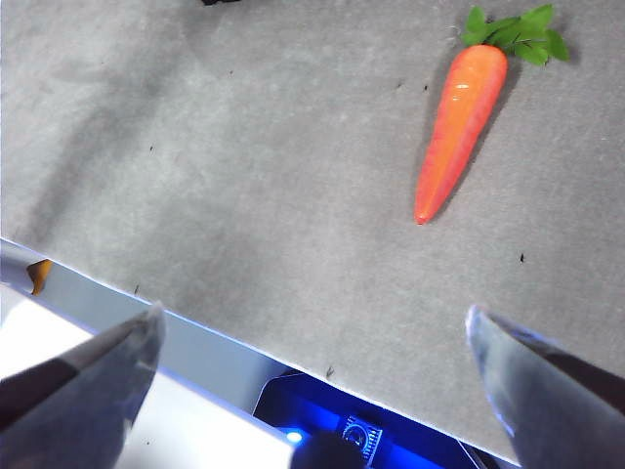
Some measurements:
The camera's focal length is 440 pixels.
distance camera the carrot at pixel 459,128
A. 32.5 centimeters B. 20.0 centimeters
A
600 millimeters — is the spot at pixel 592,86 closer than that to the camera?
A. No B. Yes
B
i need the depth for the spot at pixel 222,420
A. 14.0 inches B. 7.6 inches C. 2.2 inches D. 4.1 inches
A
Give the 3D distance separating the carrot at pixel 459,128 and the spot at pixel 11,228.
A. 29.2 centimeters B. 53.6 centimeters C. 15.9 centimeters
B
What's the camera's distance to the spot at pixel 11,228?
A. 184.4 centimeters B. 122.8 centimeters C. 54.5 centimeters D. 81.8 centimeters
C
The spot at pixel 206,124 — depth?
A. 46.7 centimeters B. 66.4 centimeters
A
